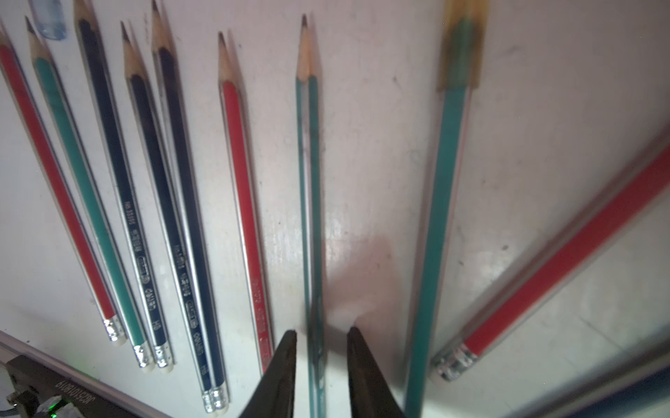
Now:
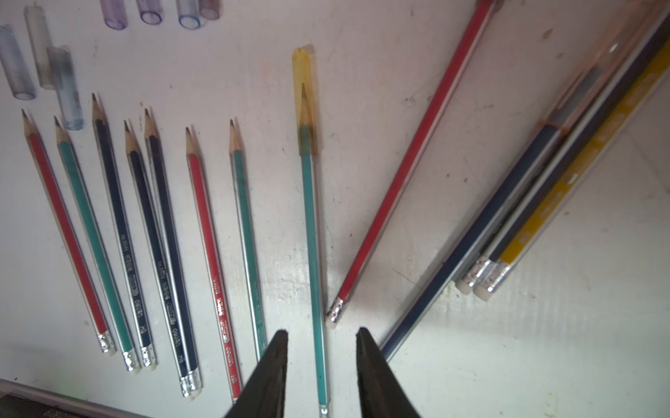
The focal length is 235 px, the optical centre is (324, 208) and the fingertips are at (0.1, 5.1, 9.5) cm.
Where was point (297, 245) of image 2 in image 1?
[395, 248]
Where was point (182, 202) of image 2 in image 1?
[210, 163]
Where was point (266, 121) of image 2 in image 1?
[369, 20]
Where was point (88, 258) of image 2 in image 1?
[87, 227]
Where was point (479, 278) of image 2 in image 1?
out of view
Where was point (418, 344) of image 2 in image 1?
out of view
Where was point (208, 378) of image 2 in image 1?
[236, 394]
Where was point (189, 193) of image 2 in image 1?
[222, 148]
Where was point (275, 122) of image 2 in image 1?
[388, 23]
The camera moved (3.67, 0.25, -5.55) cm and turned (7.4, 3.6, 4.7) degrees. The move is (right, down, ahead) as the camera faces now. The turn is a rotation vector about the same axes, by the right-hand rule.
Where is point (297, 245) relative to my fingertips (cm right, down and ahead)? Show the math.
Same point in image 1: (395, 248)
Lens distortion: small
Without the rotation = (395, 248) rotated by (-7.4, -3.6, -4.7) degrees = (385, 274)
Shift in x = 385 − 297 = 88 px
Pixels from centre = 385 − 324 = 61 px
Depth = (focal length × move right − pixels from centre × move ahead) ÷ shift = (235 × 3.67 − 61 × (-5.55)) ÷ 88 = (862.45 − (-338.55)) ÷ 88 = 1201 ÷ 88 = 13.6 cm
Right of the camera = (x − centre x) × depth ÷ focal length = (297 − 324) × 13.6 ÷ 235 = -1.6 cm
Down from the camera = (y − centre y) × depth ÷ focal length = (245 − 208) × 13.6 ÷ 235 = 2.1 cm
From the fingertips = (right, down, depth) − fingertips = (-1.6, 2.1, 13.6) − (0.1, 5.1, 9.5) = (-1.7, -3.0, 4.1) cm
Would closing now pinch that exact spot? no
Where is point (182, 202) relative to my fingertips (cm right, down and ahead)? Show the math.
Same point in image 1: (210, 163)
Lens distortion: small
Without the rotation = (210, 163) rotated by (-7.4, -3.6, -4.7) degrees = (191, 203)
Shift in x = 191 − 182 = 9 px, too small to triangulate
Depth ≈ 15.2 cm
Right of the camera = (x − centre x) × depth ÷ focal length = (182 − 324) × 15.2 ÷ 235 = -9.2 cm
Down from the camera = (y − centre y) × depth ÷ focal length = (202 − 208) × 15.2 ÷ 235 = -0.4 cm
From the fingertips = (right, down, depth) − fingertips = (-9.2, -0.4, 15.2) − (0.1, 5.1, 9.5) = (-9.3, -5.5, 5.7) cm
Would closing now pinch that exact spot? no
